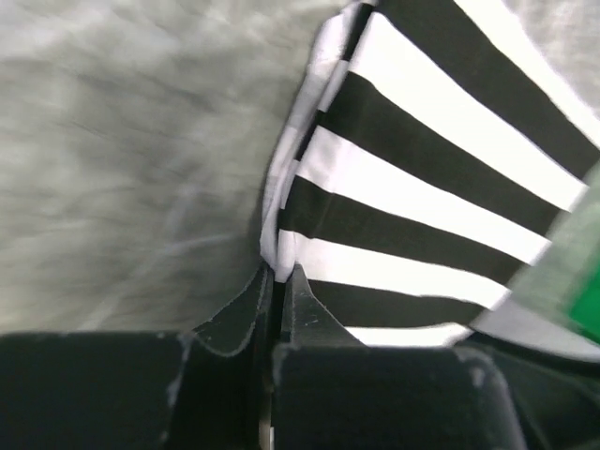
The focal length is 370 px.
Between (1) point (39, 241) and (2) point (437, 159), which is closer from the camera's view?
(1) point (39, 241)

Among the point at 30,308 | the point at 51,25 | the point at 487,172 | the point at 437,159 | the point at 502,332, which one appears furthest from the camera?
the point at 502,332

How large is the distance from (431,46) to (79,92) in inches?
5.07

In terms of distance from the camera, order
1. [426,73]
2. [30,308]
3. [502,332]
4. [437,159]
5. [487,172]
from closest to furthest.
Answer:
1. [30,308]
2. [426,73]
3. [437,159]
4. [487,172]
5. [502,332]

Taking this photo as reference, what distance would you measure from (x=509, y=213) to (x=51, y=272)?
0.230 meters

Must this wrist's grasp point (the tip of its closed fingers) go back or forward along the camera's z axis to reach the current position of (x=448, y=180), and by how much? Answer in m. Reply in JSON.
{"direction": "forward", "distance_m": 0.032}

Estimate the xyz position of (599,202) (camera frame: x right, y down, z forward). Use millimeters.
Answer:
(285, -23, 344)

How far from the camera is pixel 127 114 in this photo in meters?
0.107

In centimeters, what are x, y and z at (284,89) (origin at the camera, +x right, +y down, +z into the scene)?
(-0.5, -4.9, 13.0)

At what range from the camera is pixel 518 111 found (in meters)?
0.188

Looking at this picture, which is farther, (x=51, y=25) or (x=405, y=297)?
(x=405, y=297)

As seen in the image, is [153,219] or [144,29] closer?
[144,29]

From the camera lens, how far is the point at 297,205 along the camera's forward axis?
144mm

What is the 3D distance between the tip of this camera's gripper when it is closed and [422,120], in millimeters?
88

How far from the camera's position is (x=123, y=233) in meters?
0.120

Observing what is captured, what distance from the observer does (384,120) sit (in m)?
0.148

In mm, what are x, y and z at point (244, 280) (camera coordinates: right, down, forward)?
(-23, 22, 154)

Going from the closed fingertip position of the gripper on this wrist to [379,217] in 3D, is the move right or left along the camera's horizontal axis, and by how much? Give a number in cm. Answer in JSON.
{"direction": "right", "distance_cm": 4.3}

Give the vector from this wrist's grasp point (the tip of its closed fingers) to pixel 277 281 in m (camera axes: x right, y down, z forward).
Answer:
(-0.001, 0.000, -0.029)

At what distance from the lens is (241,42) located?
0.116 meters

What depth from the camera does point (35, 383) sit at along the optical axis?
3.1 centimetres

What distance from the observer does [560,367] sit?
247 mm

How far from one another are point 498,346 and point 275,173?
227 millimetres

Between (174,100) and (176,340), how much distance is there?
0.314ft

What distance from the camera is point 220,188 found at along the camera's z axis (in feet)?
0.433

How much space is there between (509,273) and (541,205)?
4.9 cm

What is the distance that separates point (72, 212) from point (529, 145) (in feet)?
0.728
